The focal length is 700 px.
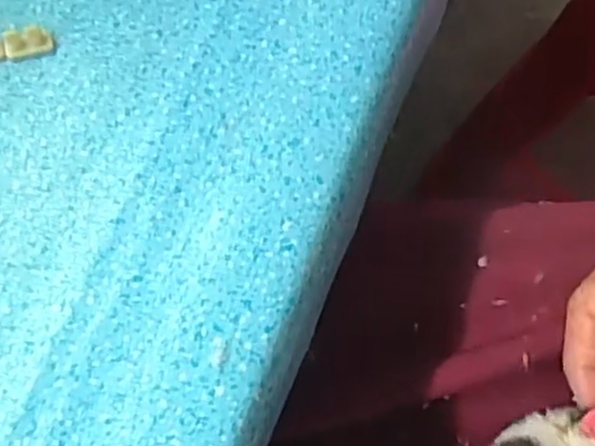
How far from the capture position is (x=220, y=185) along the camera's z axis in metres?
0.24

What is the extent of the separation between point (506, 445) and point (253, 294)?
110mm

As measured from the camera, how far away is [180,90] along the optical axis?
25.4 centimetres

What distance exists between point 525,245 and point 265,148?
0.18 m

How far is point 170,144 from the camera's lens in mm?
247

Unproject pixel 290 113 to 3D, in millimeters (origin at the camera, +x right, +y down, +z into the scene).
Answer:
(-3, -40, 251)

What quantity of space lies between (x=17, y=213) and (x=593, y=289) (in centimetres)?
20.7

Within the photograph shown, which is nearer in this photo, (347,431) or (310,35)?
(310,35)

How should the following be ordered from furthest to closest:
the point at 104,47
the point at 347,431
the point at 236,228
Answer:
the point at 347,431 > the point at 104,47 > the point at 236,228

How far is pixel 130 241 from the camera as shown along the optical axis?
23.4cm

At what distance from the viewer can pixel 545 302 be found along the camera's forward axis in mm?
361

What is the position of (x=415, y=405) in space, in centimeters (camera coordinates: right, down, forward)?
(5.9, 9.1, 35.0)

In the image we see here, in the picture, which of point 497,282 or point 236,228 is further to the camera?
point 497,282

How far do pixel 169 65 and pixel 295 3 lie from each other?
54 millimetres

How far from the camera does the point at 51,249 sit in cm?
23.2

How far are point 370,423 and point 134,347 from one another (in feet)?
0.54

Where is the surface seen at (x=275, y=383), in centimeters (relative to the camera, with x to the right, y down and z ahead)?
(-0.7, 5.2, 22.7)

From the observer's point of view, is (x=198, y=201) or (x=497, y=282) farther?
(x=497, y=282)

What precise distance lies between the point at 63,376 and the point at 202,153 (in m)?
0.09

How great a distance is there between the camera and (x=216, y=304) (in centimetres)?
22.7

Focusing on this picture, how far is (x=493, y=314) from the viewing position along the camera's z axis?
1.186ft

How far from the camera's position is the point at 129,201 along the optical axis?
23.9 cm

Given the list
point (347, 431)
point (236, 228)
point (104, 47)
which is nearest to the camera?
point (236, 228)
